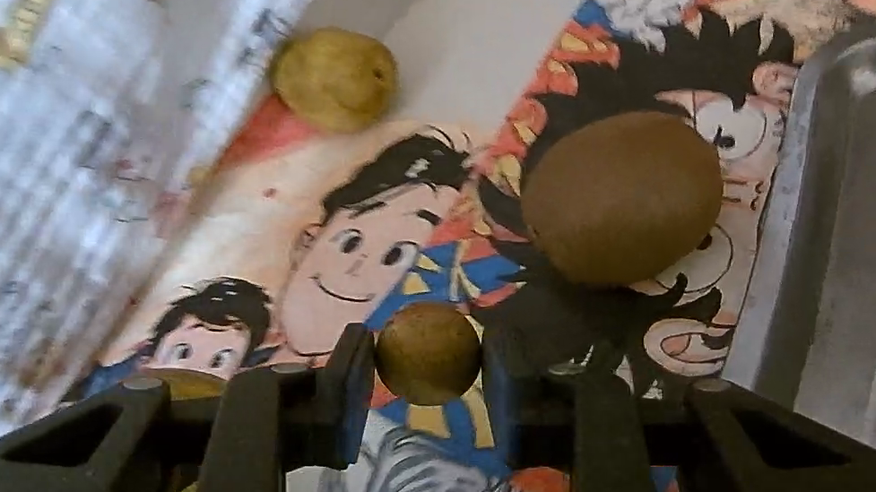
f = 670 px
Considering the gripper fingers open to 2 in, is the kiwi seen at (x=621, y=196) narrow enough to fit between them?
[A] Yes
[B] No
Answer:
[B] No
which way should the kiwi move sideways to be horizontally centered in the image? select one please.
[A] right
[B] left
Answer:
[B] left
